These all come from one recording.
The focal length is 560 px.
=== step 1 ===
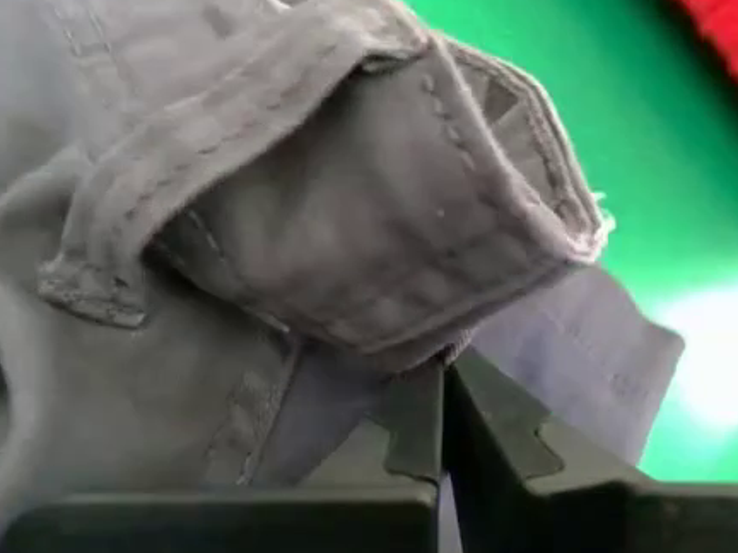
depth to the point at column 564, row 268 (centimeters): 8.5
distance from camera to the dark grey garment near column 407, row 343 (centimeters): 10.0
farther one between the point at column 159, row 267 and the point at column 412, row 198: point at column 159, row 267
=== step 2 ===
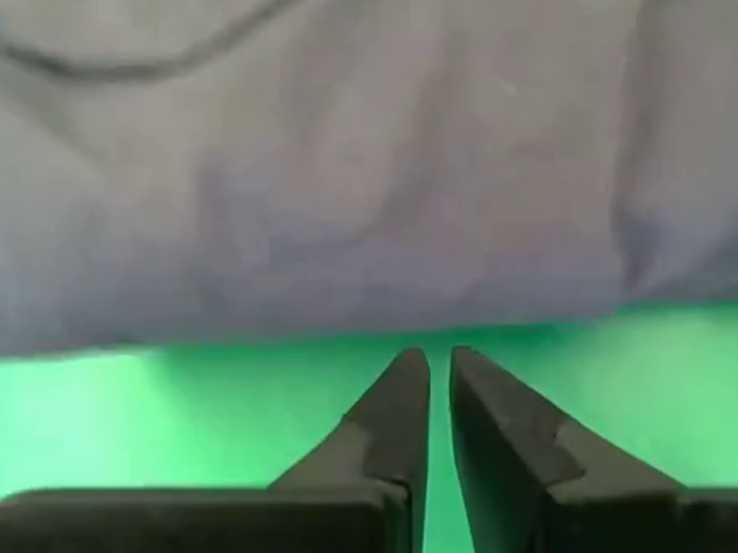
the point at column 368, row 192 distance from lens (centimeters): 11.9
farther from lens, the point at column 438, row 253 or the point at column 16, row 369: point at column 16, row 369
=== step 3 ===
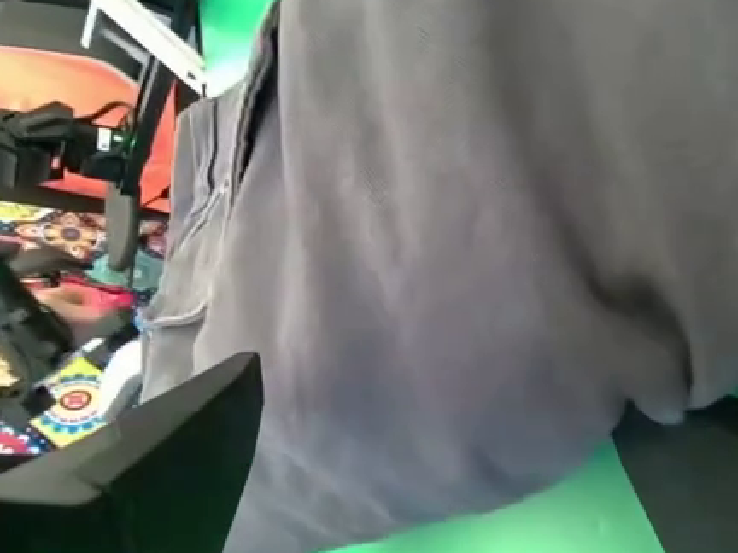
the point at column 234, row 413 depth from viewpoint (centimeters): 8.8
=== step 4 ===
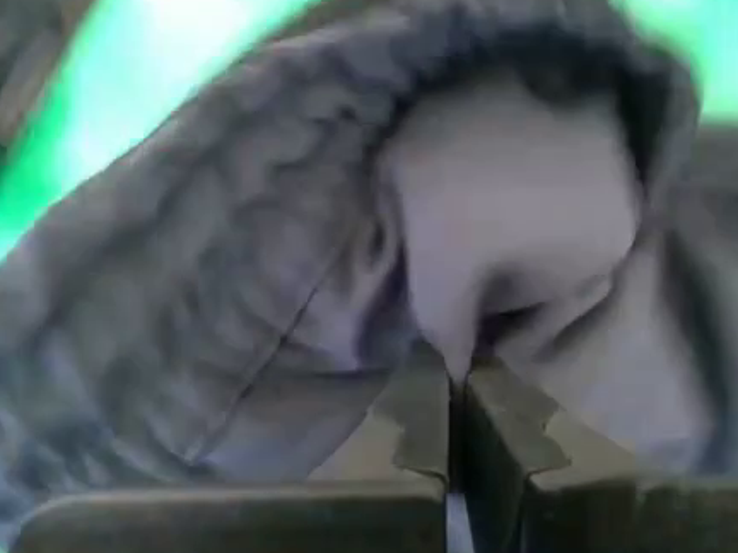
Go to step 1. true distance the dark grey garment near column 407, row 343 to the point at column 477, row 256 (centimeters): 2.2
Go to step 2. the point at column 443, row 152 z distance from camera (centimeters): 12.1
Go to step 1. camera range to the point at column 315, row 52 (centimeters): 8.5
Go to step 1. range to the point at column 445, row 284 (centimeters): 9.3
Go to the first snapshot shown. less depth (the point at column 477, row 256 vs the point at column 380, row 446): point at column 380, row 446
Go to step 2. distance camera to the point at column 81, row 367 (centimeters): 21.9
